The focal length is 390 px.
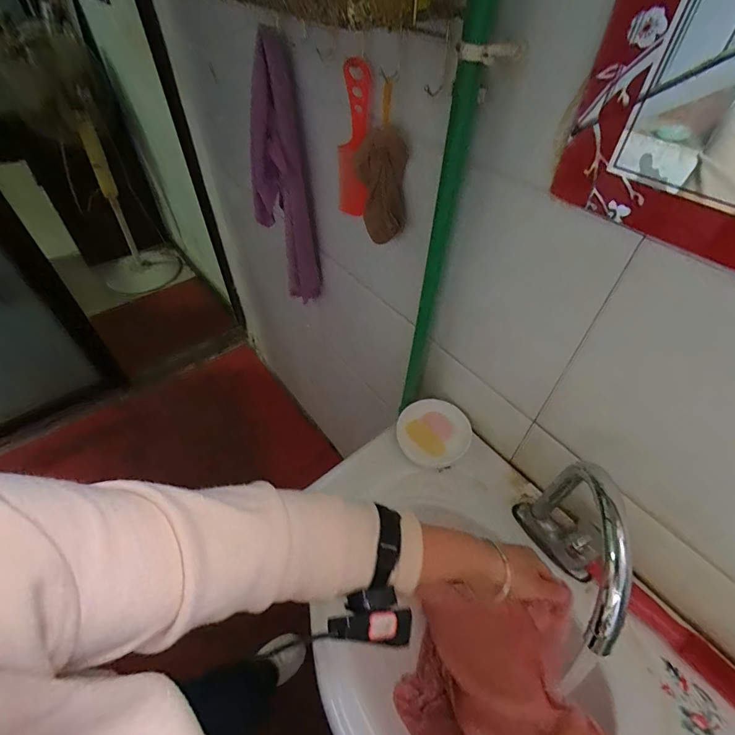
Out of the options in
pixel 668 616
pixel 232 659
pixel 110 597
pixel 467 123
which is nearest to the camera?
pixel 110 597

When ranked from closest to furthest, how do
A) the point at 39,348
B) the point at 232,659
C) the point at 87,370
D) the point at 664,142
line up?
the point at 232,659 < the point at 664,142 < the point at 39,348 < the point at 87,370

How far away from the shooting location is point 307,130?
70.6 centimetres

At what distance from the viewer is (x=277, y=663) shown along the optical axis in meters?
1.114

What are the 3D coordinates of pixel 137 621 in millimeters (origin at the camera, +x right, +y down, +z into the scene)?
(-126, 138, 214)

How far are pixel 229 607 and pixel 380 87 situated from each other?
0.593 metres

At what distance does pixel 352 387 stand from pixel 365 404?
0.090m

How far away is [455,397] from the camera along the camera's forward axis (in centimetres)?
71.5

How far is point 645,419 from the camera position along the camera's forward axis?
52.8 cm

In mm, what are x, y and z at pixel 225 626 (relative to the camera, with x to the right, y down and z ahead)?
(-333, 606, 920)

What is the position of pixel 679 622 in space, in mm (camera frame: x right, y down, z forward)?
(400, 326, 503)

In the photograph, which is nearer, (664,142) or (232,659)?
(232,659)

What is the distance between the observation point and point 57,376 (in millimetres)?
1707

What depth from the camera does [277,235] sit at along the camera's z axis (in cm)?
152.3

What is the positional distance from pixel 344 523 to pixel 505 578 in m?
0.198

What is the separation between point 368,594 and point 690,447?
1.518 feet

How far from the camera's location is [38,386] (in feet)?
5.560

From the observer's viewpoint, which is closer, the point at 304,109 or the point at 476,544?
the point at 476,544

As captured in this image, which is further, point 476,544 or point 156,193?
point 156,193

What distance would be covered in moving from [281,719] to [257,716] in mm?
63

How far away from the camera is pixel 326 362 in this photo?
1.727 metres

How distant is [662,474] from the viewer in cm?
53.4

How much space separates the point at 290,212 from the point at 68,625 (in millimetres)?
814
